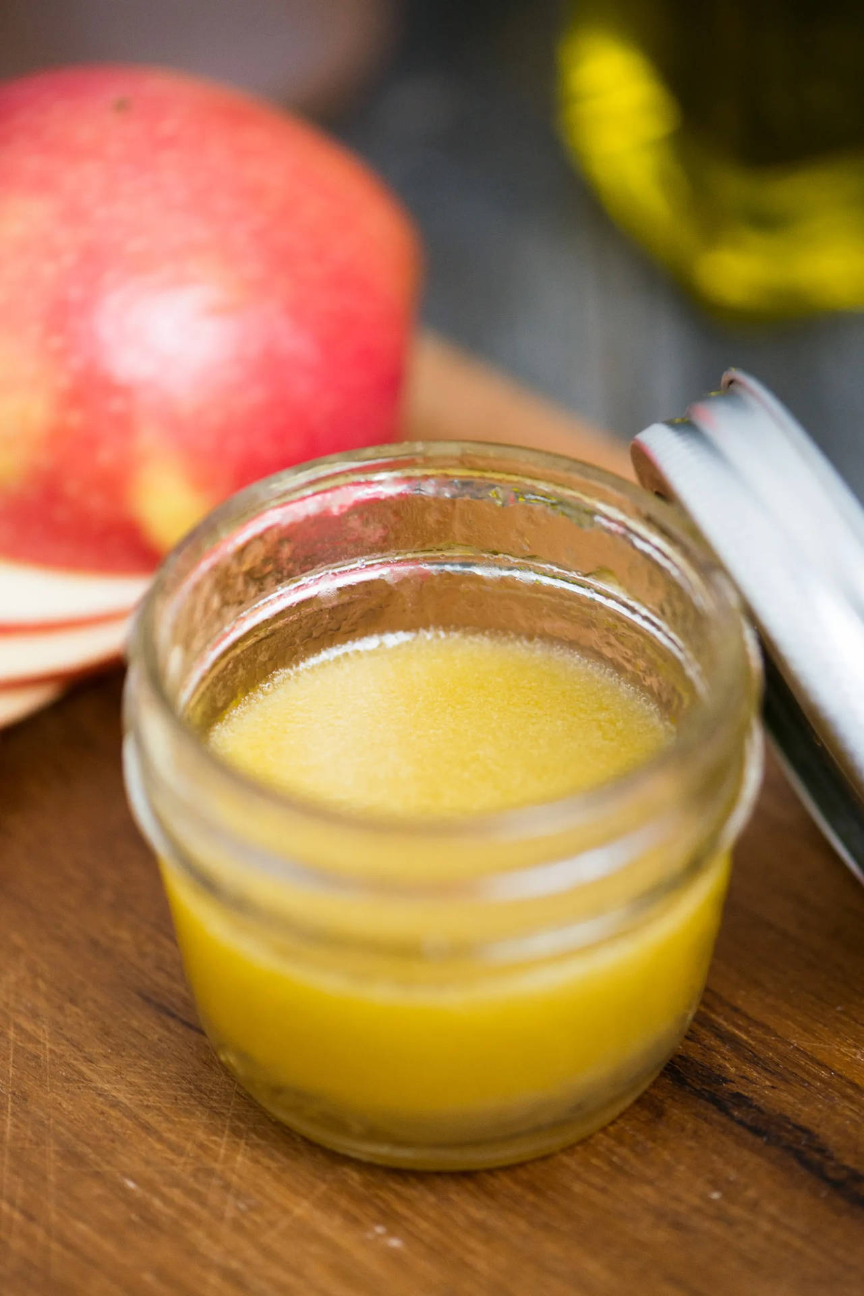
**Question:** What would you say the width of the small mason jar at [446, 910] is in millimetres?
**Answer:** About 68 millimetres

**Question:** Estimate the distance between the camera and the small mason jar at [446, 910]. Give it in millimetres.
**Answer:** About 253 millimetres

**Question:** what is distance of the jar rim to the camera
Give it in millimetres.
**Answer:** About 249 millimetres

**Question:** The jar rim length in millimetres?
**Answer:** About 68 millimetres

